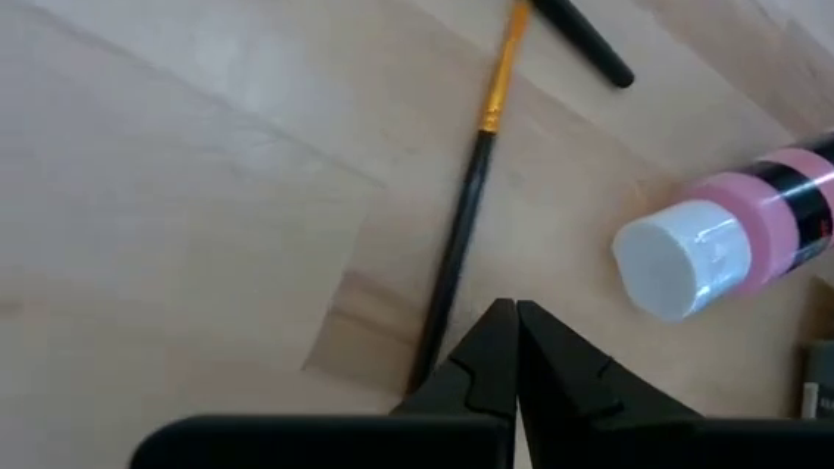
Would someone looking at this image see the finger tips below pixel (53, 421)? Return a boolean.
False.

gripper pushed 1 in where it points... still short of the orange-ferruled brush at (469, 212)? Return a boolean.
False

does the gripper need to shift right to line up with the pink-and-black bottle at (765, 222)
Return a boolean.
True

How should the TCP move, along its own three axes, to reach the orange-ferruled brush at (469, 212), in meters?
The TCP reaches the orange-ferruled brush at (469, 212) after a tool-frame translation of 0.011 m to the left, 0.020 m up and 0.015 m forward.

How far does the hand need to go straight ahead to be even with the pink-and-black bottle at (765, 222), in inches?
Approx. 0.7 in.

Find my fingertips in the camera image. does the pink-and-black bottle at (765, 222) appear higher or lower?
In the camera image, the pink-and-black bottle at (765, 222) appears higher than the fingertips.

